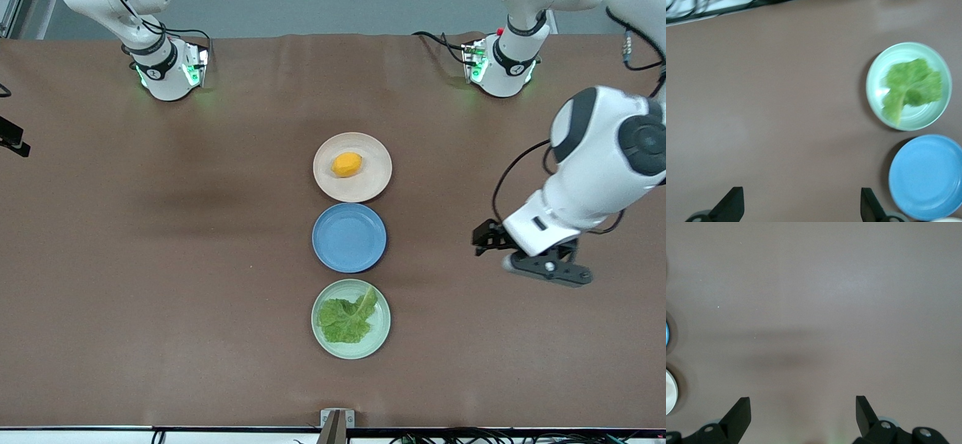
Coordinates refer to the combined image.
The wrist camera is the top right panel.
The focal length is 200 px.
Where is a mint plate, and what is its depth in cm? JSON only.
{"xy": [875, 95], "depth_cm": 45.5}
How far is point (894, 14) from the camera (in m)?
0.473
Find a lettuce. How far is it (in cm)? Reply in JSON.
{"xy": [910, 84], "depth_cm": 45.3}
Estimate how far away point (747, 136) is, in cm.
44.8
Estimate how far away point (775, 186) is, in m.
0.453
